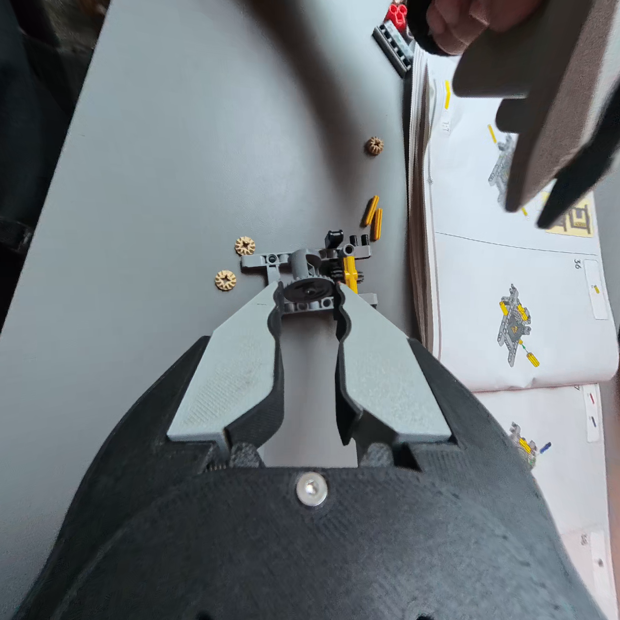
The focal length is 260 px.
For the round housing located at 303,285 and pixel 54,87, which is farther from the camera?
pixel 54,87
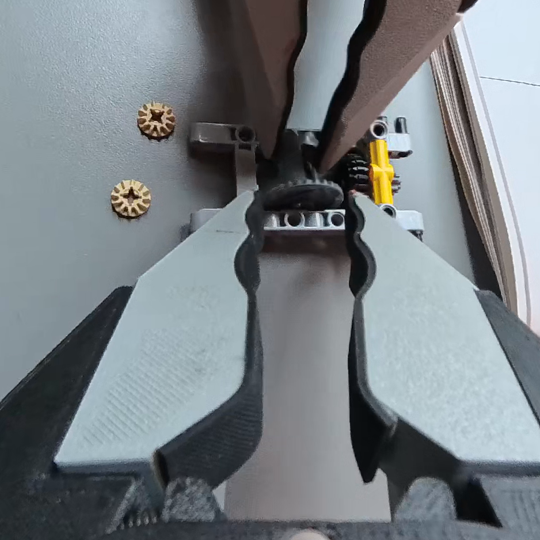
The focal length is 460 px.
For pixel 446,517 and pixel 349,9, which is farther from the camera?
pixel 349,9
